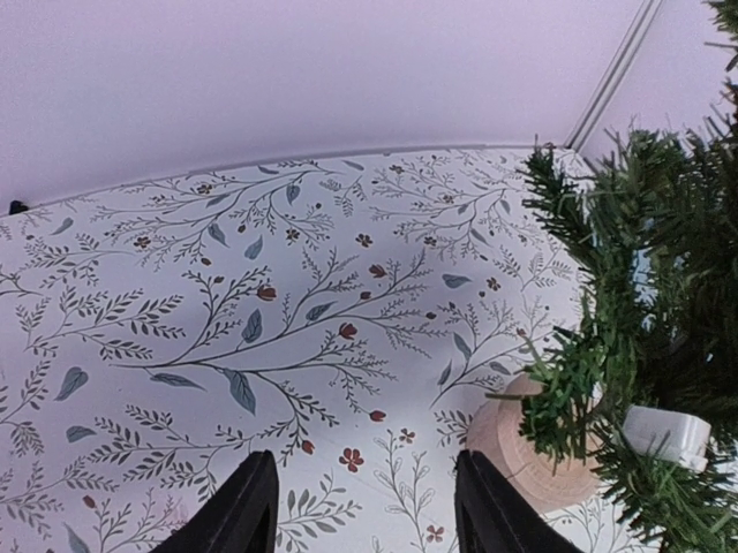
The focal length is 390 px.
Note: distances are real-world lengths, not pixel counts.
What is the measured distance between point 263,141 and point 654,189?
0.418m

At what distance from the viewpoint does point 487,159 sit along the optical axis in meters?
0.578

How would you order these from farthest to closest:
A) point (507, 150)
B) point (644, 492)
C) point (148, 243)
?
point (507, 150)
point (148, 243)
point (644, 492)

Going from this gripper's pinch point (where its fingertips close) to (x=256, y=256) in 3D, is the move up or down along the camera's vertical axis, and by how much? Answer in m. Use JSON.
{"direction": "up", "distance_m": 0.065}

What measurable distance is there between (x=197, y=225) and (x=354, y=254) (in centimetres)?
15.3

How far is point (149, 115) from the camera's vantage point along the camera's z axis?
341 millimetres

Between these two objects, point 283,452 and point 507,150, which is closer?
point 283,452

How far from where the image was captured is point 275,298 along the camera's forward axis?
319 mm

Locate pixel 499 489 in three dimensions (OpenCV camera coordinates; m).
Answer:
(0.029, 0.046, 0.072)

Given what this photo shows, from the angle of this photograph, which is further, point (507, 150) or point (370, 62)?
point (507, 150)

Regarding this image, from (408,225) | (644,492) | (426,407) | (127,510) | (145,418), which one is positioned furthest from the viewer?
(408,225)

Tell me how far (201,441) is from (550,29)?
690 millimetres

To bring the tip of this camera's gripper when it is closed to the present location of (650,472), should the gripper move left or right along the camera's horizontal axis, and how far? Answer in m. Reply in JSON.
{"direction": "right", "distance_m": 0.073}

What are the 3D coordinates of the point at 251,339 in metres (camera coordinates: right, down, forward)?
(-0.087, 0.052, 0.289)

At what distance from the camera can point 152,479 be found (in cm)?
20.3

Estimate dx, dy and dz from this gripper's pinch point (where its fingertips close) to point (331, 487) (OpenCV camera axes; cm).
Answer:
(-2.3, 9.2, 13.9)

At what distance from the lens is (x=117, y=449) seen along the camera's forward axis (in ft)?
0.678

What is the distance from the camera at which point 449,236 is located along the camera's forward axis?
0.429 m

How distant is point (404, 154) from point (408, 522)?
17.21 inches

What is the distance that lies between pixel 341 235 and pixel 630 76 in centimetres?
72.9

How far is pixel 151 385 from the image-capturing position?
0.797 feet

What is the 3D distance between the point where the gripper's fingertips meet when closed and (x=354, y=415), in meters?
0.185

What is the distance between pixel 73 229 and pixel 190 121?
16.7cm

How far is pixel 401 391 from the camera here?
11.55 inches

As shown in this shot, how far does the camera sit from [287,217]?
1.258ft

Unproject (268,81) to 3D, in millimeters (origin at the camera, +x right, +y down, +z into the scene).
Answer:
(-105, -205, 383)
